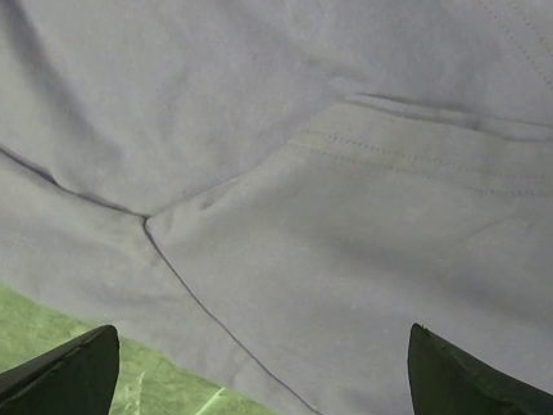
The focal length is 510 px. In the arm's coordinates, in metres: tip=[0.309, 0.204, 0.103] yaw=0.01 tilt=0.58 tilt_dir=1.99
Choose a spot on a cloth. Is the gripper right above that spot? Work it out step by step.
Cloth: at (261, 171)
Going straight down, the gripper lands at: (318, 251)
Gap right in the image: about -0.026 m
Gap up in the image: about 0.035 m
Image right, in the arm's axes = (cos(yaw), sin(yaw)) = (cos(0.01), sin(0.01)) = (1.000, 0.010)
Image up, in the arm's axes = (-sin(yaw), cos(yaw)) = (-0.010, 1.000)
Move = gap right * image right + gap up * image up = -0.026 * (1.000, 0.010) + 0.035 * (-0.010, 1.000) = (-0.026, 0.035) m
New position = tip + move = (0.309, 0.204) + (-0.026, 0.035) = (0.283, 0.239) m
Distance to move = sqrt((-0.026)^2 + 0.035^2) = 0.044 m
Lined up (within 0.02 m)? 0.044 >= 0.02, so no
